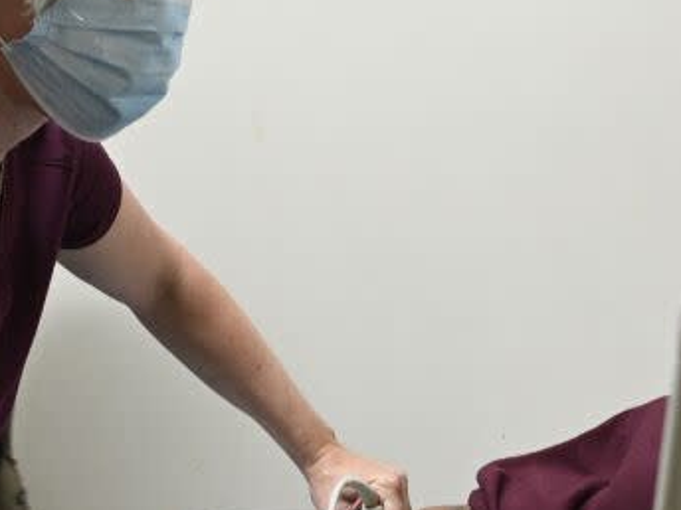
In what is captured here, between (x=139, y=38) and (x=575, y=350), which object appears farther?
(x=575, y=350)

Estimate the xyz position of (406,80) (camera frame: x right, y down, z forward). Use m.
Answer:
(0.10, -0.25, 2.48)

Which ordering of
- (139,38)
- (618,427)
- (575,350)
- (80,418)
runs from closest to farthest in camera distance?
(139,38) < (618,427) < (575,350) < (80,418)

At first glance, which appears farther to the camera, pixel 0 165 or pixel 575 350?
pixel 575 350

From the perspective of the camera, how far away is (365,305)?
2.56m

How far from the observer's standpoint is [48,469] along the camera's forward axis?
9.48ft

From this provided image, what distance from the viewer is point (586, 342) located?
2.36 metres

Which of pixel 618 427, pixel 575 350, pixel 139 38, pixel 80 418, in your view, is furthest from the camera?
pixel 80 418

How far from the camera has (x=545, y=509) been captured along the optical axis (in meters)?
1.56

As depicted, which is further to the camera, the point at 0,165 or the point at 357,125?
the point at 357,125

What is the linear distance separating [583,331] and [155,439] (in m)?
0.79

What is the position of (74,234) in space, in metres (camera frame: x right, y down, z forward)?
(-0.26, -0.02, 1.69)

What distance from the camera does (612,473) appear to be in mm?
1631

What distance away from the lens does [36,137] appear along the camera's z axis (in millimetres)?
1505

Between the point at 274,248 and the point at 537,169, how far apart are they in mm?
472

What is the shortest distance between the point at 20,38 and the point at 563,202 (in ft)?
3.98

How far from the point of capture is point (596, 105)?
7.63 ft

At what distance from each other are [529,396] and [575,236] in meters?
0.24

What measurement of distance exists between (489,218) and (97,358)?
0.76 metres

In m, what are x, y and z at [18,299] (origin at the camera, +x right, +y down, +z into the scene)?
(-0.27, 0.04, 1.45)

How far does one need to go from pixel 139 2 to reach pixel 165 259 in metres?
0.52

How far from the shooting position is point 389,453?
2553 millimetres

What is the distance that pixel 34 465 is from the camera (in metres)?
2.91
